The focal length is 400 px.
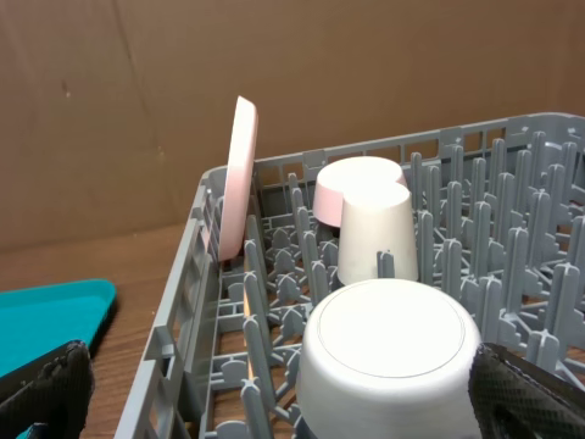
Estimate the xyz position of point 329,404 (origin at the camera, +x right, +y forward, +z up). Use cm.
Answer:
(1.9, 20.5, -9.6)

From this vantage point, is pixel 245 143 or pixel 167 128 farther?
pixel 167 128

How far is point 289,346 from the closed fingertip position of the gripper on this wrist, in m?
0.238

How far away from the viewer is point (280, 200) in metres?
0.556

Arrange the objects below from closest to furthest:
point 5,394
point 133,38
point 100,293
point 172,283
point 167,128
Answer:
point 5,394, point 172,283, point 100,293, point 133,38, point 167,128

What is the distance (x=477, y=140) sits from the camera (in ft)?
1.852

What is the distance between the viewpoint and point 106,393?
0.332m

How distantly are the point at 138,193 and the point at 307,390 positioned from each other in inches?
18.92

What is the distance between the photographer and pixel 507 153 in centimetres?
54.9

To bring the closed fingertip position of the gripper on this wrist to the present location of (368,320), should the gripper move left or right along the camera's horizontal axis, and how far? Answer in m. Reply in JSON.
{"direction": "right", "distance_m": 0.047}

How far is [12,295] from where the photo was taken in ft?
1.562

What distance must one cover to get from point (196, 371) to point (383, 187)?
0.702ft

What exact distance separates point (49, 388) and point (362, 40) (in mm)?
561

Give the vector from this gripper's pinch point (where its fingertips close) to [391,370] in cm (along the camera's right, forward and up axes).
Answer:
(5.2, 10.2, -4.0)

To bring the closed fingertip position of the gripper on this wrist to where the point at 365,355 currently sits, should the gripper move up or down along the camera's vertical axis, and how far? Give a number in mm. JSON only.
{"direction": "down", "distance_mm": 36}

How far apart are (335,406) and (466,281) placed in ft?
0.681

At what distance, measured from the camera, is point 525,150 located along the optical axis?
1.674 ft

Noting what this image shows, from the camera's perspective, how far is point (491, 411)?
0.287ft

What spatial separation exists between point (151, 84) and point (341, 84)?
267 mm

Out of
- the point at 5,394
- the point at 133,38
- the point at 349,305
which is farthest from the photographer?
the point at 133,38

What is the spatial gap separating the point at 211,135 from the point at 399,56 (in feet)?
0.949

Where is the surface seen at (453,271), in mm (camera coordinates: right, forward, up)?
(141, 350, -45)

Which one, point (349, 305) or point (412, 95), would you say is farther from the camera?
point (412, 95)

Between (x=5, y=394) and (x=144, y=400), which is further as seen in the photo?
(x=144, y=400)

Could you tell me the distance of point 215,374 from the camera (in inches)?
12.20

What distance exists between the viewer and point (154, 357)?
0.754ft

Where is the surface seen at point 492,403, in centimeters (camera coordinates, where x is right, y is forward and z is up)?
(4.4, 8.7, -4.0)
